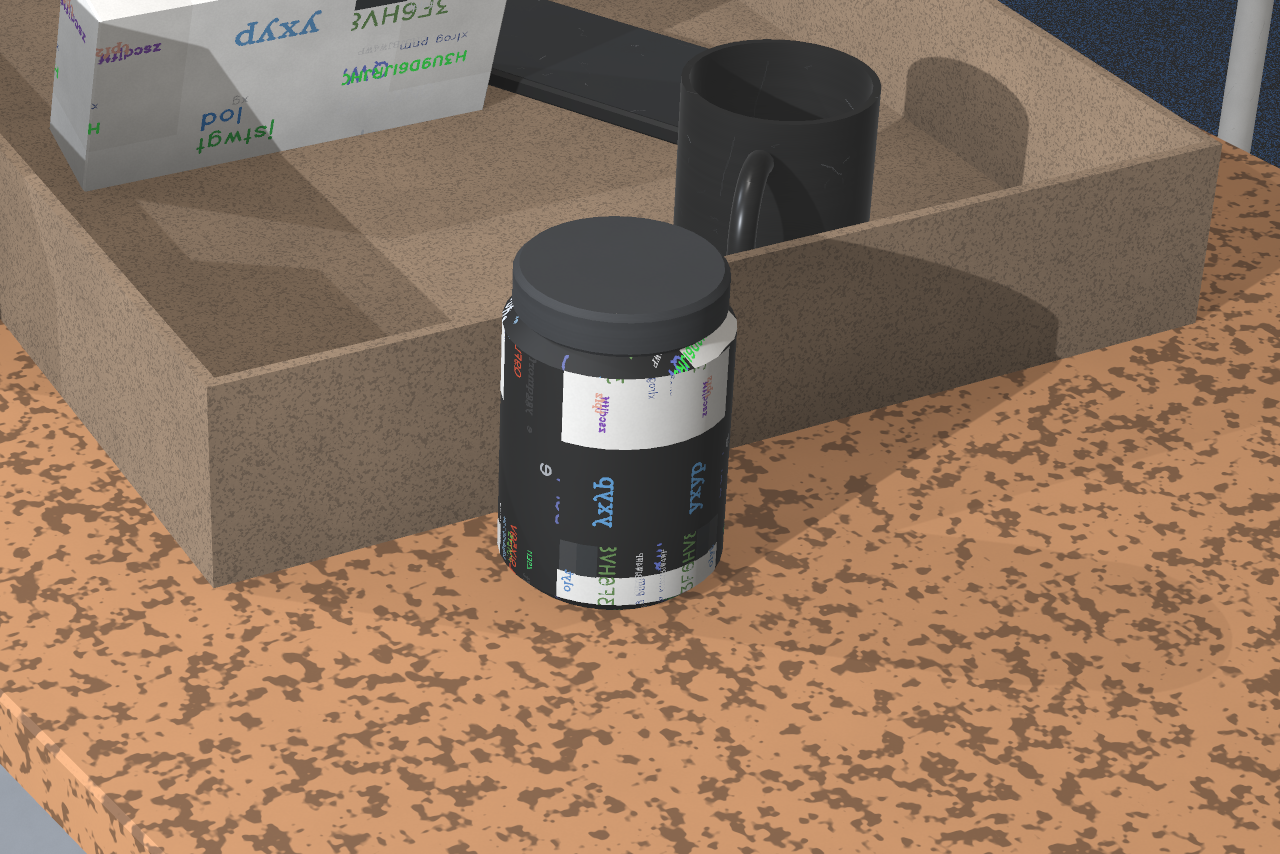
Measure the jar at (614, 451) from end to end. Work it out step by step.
True size ~ 12.5 cm
Edge pixels: (610, 609), (622, 216)
Size in pixels = sqrt((622 - 610)**2 + (609 - 216)**2) = 393 px
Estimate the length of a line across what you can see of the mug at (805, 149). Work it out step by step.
True size ~ 7.2 cm
Edge pixels: (678, 143), (875, 153)
Size in pixels = sqrt((875 - 678)**2 + (153 - 143)**2) = 197 px
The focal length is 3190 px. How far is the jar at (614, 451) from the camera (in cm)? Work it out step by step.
Distance = focal length * true size / size in pixels = 3190 * 12.5 / 393 = 101.5 cm
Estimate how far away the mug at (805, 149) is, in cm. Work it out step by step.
Distance = focal length * true size / size in pixels = 3190 * 7.2 / 197 = 116.6 cm
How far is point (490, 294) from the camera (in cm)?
119.3
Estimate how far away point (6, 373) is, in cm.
113.5
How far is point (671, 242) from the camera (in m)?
1.007
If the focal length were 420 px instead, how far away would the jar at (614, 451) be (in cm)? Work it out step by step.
Distance = focal length * true size / size in pixels = 420 * 12.5 / 393 = 13.4 cm
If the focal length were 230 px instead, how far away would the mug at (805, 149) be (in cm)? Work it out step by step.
Distance = focal length * true size / size in pixels = 230 * 7.2 / 197 = 8.4 cm
